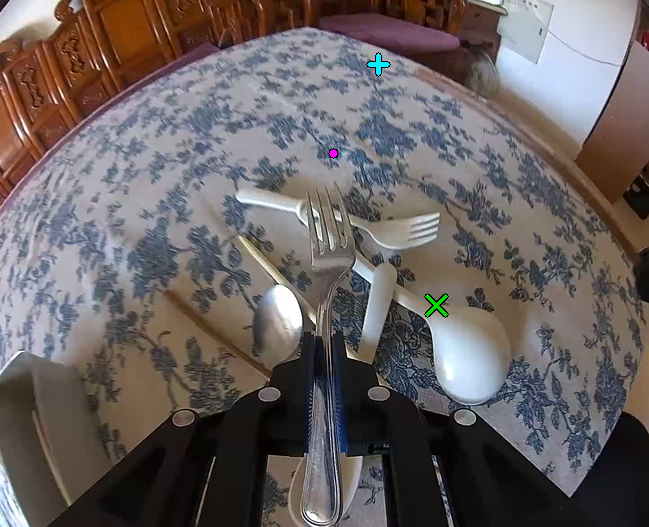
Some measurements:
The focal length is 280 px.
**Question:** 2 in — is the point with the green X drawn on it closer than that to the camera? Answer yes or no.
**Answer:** no

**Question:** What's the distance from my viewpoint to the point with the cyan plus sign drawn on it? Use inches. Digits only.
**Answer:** 13.1

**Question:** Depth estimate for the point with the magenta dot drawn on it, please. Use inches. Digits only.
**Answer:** 9.0

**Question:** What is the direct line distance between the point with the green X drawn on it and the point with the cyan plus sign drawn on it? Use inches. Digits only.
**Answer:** 14.7

